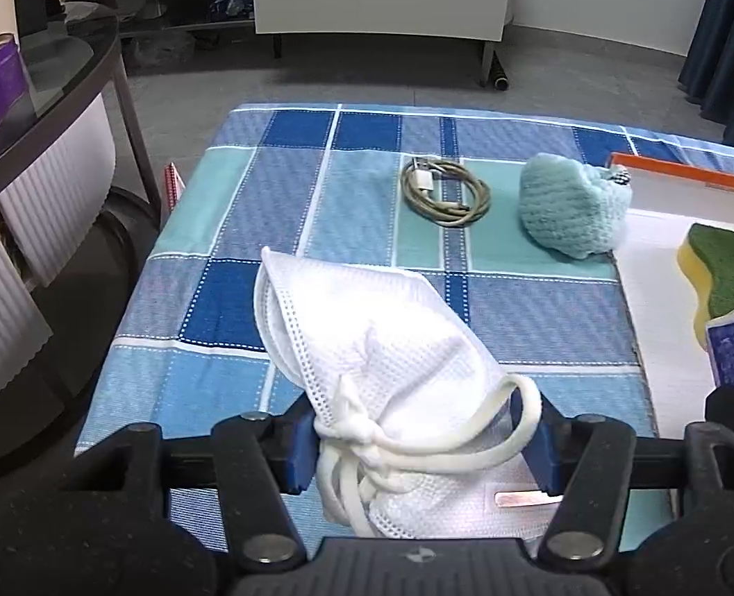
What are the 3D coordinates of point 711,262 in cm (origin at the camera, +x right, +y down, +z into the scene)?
(23.5, -2.3, 29.9)

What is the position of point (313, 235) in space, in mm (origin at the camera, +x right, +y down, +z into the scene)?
(-38, -43, 361)

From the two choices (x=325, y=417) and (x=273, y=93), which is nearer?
(x=325, y=417)

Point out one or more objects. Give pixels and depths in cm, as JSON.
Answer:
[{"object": "face mask", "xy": [371, 350], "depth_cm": 12.8}]

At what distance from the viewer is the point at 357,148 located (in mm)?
436

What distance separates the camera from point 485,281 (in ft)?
1.09

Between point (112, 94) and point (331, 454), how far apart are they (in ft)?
5.12

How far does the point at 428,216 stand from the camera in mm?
370

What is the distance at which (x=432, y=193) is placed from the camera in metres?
0.40

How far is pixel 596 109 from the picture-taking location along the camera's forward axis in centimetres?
128.9

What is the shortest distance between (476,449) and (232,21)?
1385 mm

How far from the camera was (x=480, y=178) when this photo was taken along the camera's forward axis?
39.8 centimetres

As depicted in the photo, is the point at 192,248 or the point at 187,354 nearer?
the point at 187,354

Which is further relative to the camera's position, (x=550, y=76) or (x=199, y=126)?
(x=550, y=76)

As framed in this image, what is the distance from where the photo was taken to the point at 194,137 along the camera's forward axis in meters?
1.17

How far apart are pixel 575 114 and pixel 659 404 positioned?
3.943 ft

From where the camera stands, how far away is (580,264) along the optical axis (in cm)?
34.2

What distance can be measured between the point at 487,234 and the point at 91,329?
0.70 metres
